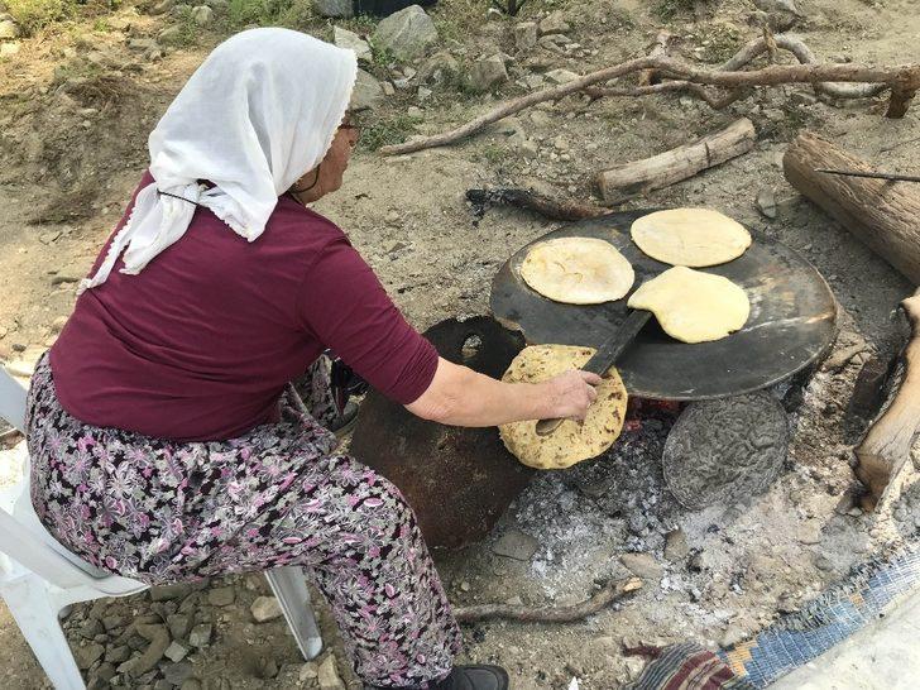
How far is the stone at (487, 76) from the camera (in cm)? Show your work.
Edge pixels: (466, 87), (506, 67)
Physical span ~ 31.6 cm
Span in the image = sqrt((506 - 466)**2 + (87 - 67)**2) = 45 px
Focal length ~ 730 px
Distance from the camera = focal length * physical span / span in the image = 730 * 31.6 / 45 = 512.6 cm
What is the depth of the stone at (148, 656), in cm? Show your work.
Edge pixels: (155, 623), (135, 678)
Physical span ~ 19.2 cm
Span in the image = sqrt((155 - 135)**2 + (678 - 623)**2) = 59 px
Distance from the camera = focal length * physical span / span in the image = 730 * 19.2 / 59 = 237.6 cm
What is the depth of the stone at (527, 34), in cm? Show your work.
Edge pixels: (525, 21), (525, 50)
Physical span ~ 22.1 cm
Span in the image = 50 - 21 = 29 px
Distance from the camera = focal length * physical span / span in the image = 730 * 22.1 / 29 = 556.3 cm
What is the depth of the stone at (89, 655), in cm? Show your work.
Edge pixels: (76, 661), (105, 648)
Physical span ~ 10.4 cm
Span in the image = sqrt((105 - 76)**2 + (661 - 648)**2) = 32 px
Distance from the camera = focal length * physical span / span in the image = 730 * 10.4 / 32 = 237.2 cm
